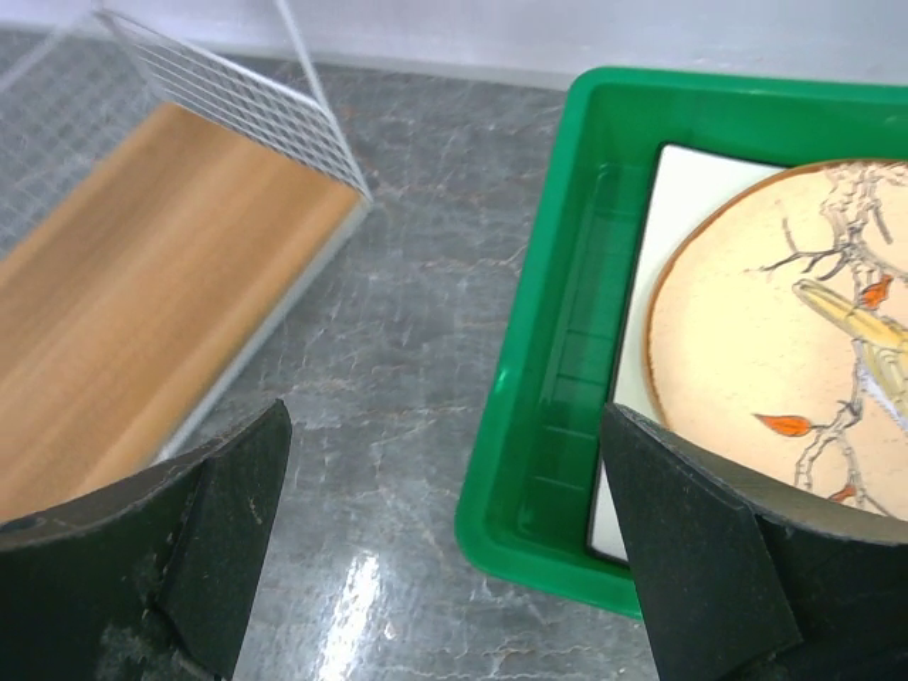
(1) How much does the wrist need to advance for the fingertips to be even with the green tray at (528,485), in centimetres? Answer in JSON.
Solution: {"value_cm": 3.7}
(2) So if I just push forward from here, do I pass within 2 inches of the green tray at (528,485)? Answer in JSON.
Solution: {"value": false}
